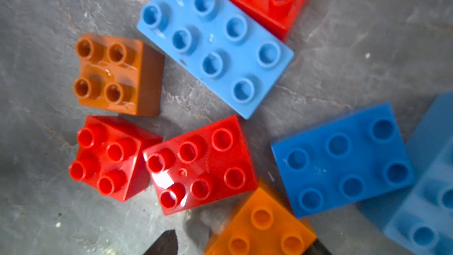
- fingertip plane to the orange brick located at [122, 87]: 1.6cm
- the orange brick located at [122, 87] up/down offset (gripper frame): up 7.1cm
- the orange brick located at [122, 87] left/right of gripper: left
